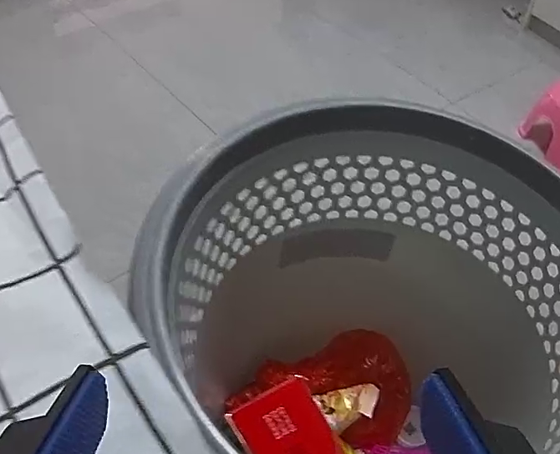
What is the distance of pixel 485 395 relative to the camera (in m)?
0.342

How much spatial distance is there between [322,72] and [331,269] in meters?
1.358

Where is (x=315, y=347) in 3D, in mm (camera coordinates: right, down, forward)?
(30, 101, 423)

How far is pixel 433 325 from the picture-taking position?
15.23 inches

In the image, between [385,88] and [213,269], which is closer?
[213,269]

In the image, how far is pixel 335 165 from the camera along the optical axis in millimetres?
323

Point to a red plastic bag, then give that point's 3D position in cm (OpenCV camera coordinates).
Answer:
[368,363], at (7.2, 11.0, 40.0)

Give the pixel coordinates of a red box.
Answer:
(293, 437)

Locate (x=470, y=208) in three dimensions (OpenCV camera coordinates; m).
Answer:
(0.129, -0.013, 0.329)

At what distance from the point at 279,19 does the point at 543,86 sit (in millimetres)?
1063

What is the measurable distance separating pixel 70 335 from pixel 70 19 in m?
1.958

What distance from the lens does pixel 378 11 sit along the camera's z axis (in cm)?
199.3

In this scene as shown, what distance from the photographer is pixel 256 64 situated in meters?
1.621

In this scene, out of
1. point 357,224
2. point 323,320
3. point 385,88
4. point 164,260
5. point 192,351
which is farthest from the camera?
point 385,88

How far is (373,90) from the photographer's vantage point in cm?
159.0

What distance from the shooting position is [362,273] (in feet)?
1.280

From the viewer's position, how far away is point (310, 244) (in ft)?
1.187

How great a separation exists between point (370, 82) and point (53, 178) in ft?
3.358

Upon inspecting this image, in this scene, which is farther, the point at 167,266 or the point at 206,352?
the point at 206,352
